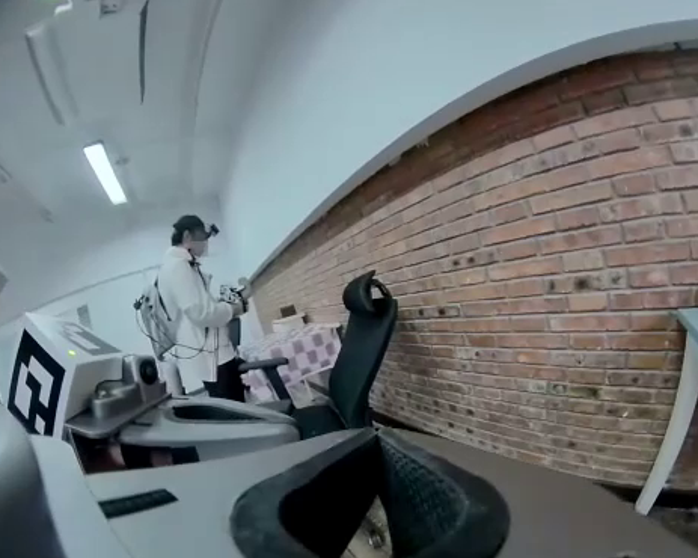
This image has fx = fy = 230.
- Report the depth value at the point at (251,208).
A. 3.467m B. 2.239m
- B
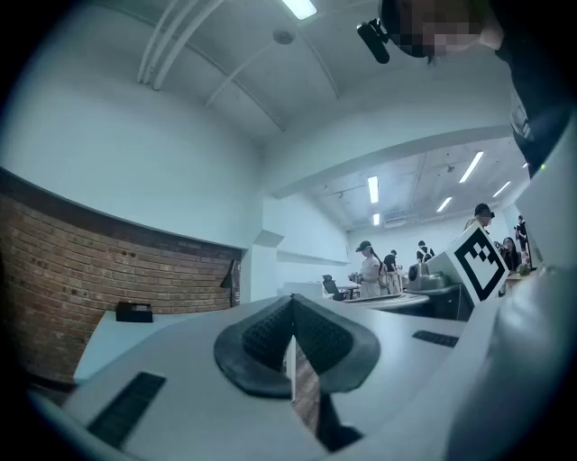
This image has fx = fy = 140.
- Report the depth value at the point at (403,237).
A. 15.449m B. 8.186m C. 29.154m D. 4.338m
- D
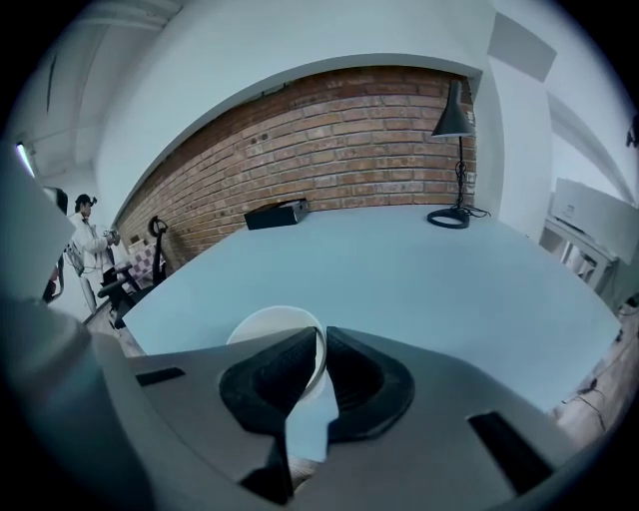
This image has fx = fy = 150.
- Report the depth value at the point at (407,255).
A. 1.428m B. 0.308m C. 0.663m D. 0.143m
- B
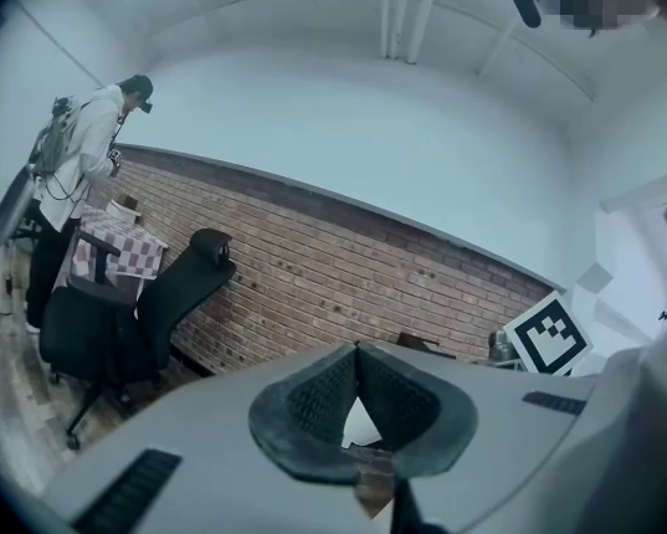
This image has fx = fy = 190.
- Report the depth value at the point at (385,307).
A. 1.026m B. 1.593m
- A
